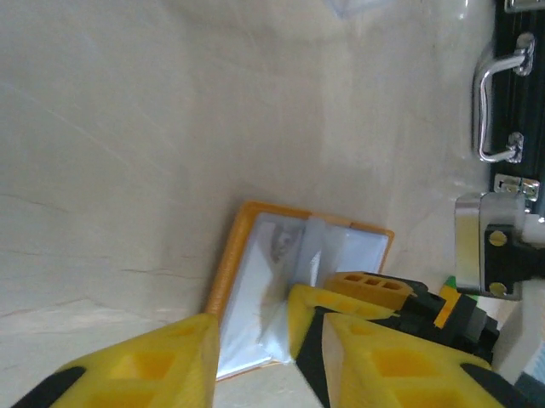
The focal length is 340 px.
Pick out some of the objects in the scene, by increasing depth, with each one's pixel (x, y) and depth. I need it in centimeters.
1. orange plastic tray: [244, 220], 16.5 cm
2. clear plastic bag: [280, 252], 18.6 cm
3. black case: [519, 102], 31.3 cm

